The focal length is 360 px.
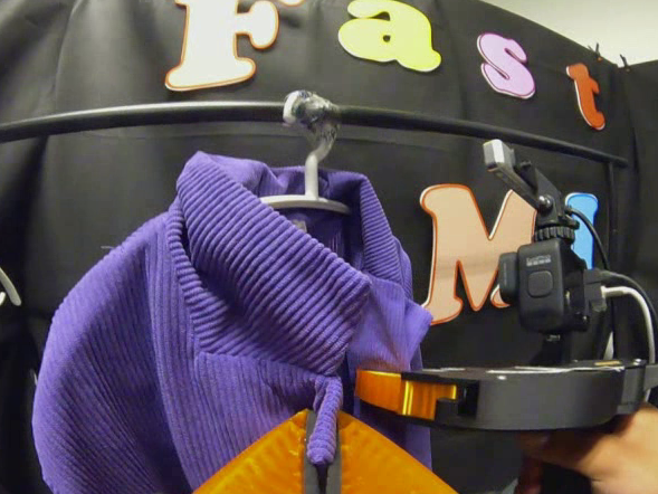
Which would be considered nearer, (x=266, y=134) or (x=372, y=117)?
(x=372, y=117)

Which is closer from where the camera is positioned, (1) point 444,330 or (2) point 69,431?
(2) point 69,431

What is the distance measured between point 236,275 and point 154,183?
49.2 cm

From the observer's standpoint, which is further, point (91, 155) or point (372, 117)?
point (91, 155)

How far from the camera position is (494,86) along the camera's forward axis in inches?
26.73

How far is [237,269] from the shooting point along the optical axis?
0.14 metres

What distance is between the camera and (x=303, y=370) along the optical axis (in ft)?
0.46

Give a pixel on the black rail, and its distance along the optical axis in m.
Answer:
(145,119), 0.203 m

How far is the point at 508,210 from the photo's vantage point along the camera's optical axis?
2.138 feet

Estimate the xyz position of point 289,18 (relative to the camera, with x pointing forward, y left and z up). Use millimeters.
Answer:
(573, 76, 518)

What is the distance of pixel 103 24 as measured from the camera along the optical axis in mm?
484

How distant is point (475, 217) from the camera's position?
63.1 cm

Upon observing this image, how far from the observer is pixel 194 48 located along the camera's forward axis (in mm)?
542

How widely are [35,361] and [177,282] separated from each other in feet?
1.94

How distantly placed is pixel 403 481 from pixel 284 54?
0.70 m

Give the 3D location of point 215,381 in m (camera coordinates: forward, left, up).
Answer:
(0.132, 0.047, -0.063)

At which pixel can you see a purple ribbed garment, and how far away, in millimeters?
[212, 333], 139 millimeters

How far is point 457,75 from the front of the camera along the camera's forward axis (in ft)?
2.14

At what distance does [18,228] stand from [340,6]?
0.78 m
